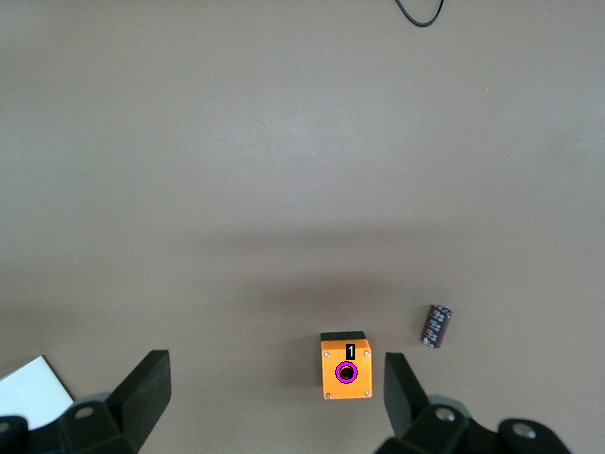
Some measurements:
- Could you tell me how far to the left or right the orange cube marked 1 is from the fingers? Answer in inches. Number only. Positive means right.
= 3.0
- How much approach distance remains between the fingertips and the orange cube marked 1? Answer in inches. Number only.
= 14.1
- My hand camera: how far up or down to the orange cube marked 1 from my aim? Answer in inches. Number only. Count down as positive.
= 7.8
